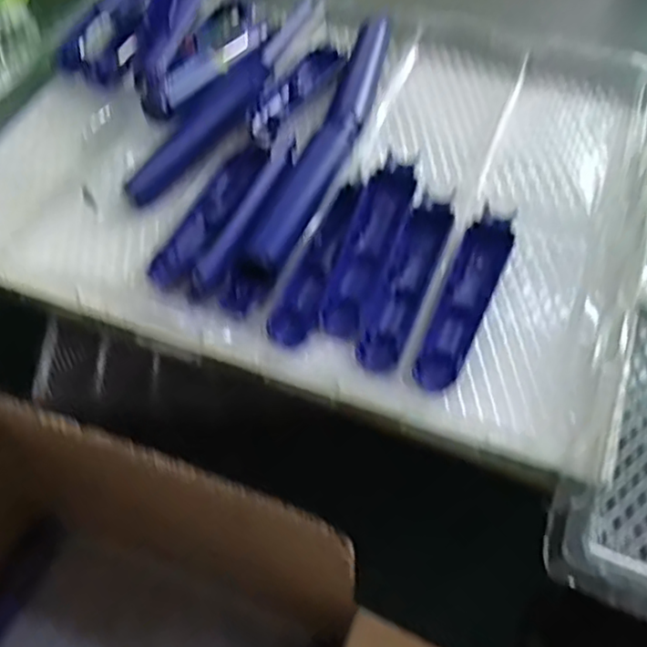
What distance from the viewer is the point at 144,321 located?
19.79 inches

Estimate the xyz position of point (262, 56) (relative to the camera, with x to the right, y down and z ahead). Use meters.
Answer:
(-0.056, -0.246, 0.635)

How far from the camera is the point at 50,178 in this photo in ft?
1.933

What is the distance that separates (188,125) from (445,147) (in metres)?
0.224

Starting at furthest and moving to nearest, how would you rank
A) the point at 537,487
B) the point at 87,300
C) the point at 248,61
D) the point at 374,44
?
1. the point at 374,44
2. the point at 248,61
3. the point at 87,300
4. the point at 537,487

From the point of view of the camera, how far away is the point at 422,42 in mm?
689

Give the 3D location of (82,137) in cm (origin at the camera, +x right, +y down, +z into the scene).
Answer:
(-21.9, -16.9, 62.6)

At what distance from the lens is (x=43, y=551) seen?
2.317 ft

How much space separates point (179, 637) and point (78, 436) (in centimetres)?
35.6

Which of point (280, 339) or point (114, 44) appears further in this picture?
point (114, 44)

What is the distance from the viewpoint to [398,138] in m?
0.621

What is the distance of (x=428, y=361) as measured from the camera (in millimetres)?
475

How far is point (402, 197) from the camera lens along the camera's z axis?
552 mm

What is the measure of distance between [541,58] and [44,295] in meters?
0.510

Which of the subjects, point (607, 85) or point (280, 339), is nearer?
point (280, 339)

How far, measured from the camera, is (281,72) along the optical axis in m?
0.636

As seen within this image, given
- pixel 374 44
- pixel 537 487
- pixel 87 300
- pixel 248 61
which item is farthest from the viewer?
pixel 374 44

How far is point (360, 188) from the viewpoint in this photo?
55.2cm

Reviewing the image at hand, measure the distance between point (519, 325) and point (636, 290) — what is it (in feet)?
0.307

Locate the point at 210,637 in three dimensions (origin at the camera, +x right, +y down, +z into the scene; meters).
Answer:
(-0.110, 0.306, 0.673)

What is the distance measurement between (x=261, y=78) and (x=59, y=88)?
204mm

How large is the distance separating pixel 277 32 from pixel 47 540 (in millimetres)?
561

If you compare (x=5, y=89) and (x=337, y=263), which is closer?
(x=337, y=263)
